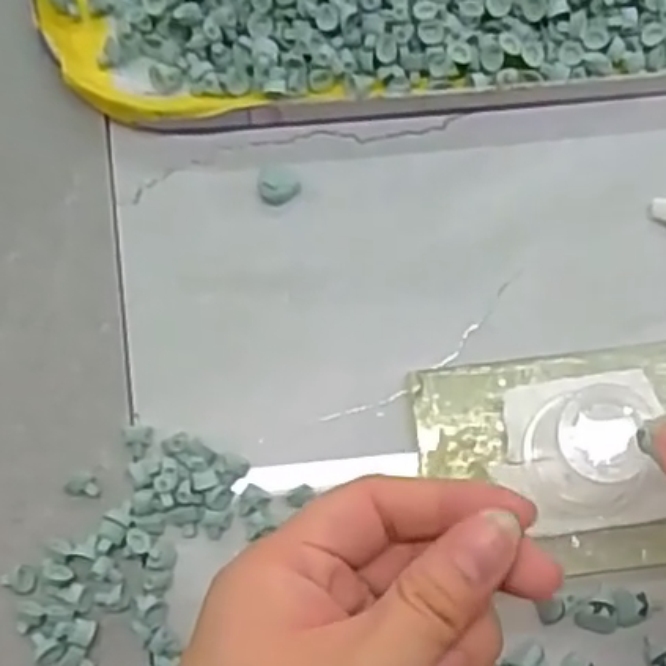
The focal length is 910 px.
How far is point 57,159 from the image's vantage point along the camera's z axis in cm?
31.9

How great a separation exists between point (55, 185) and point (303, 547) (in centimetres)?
15.9

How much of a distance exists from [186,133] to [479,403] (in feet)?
0.41

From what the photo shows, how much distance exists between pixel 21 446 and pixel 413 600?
0.14 metres

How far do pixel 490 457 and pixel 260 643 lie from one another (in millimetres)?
102

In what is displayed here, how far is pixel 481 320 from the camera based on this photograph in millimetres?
291

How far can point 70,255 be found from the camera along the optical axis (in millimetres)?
310

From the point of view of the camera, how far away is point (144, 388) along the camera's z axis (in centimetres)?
29.6

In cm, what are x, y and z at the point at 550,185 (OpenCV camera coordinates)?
(7.2, -4.8, 30.2)

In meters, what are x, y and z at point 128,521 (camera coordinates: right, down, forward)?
(-0.059, 0.057, 0.278)

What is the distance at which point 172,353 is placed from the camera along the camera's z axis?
299 mm

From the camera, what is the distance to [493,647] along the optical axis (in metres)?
0.22

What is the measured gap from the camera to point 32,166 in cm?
32.0

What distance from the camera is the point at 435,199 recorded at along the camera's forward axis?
0.31 meters

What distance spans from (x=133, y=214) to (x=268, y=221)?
0.138ft

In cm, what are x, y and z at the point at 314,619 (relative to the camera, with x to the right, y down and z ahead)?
(-0.4, 6.7, 20.8)

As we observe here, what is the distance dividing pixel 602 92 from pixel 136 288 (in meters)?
0.16

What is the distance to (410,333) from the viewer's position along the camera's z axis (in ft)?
0.96
